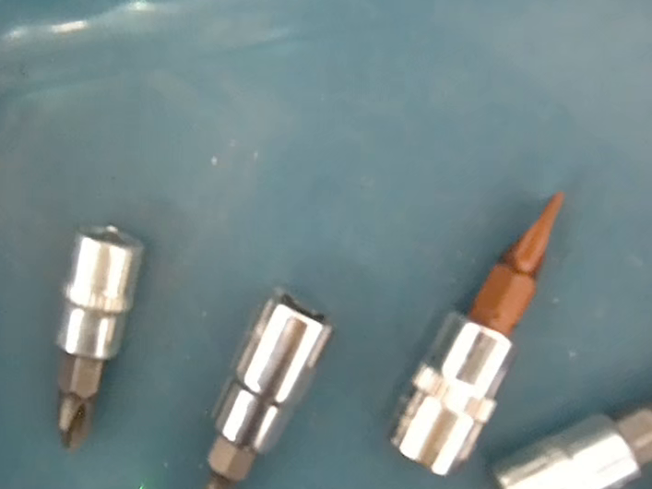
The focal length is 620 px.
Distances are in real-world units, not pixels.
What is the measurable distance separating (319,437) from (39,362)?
0.155ft

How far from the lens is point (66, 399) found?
93 millimetres

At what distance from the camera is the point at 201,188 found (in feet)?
0.307

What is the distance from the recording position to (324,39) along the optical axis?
0.093 meters

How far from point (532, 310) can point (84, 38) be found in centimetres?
7.6

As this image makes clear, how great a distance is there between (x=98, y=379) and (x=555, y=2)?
0.083 metres

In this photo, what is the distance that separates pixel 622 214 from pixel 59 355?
86mm

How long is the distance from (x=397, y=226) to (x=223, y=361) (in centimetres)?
3.3

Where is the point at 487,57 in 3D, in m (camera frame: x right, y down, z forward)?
(0.021, -0.023, 0.094)

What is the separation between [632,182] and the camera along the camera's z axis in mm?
95

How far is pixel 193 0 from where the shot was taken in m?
0.092

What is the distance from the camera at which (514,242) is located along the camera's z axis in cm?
9.5

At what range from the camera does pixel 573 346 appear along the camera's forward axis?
0.096 meters

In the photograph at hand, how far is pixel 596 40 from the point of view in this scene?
0.094 metres

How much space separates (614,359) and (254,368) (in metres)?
0.053

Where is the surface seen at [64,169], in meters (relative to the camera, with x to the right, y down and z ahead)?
(-0.041, -0.011, 0.093)

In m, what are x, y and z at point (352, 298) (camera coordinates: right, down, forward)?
(0.003, 0.008, 0.095)

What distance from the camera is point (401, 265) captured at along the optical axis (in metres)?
0.095
